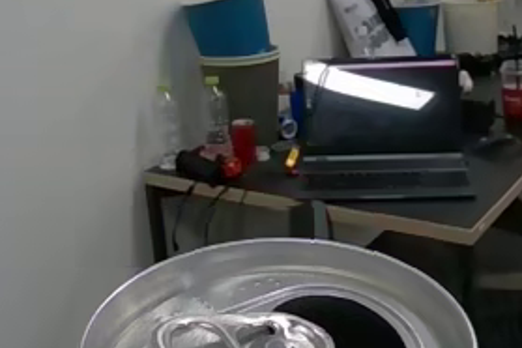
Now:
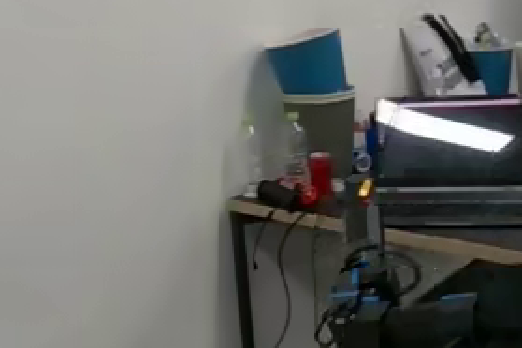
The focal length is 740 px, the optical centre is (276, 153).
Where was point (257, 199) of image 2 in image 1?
[175, 171]
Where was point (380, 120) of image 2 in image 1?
[308, 83]
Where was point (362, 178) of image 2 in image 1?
[288, 146]
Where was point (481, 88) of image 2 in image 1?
[409, 47]
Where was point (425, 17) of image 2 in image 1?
out of view
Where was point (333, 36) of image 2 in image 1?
out of view
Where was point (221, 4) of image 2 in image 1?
out of view
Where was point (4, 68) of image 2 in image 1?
out of view
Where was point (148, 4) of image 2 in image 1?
out of view
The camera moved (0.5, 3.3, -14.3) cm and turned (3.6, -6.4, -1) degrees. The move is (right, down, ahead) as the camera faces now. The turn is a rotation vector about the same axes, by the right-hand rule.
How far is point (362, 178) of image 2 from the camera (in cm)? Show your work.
In image 1: (288, 146)
Lens distortion: small
Corrected for the turn = (288, 146) rotated by (-3.6, 6.4, 1) degrees = (371, 194)
Shift in y = 194 − 178 = 16 px
Pixels from centre = 194 − 153 = 41 px
Depth = (focal length × move down − pixels from centre × move ahead) / shift = (740 × 3.3 − 41 × (-14.3)) / 16 = (2442 − (-586.3)) / 16 = 3028.3 / 16 = 189.3 cm
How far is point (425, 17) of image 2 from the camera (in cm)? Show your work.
In image 1: out of view, so can't triangulate
Depth ≈ 254.9 cm
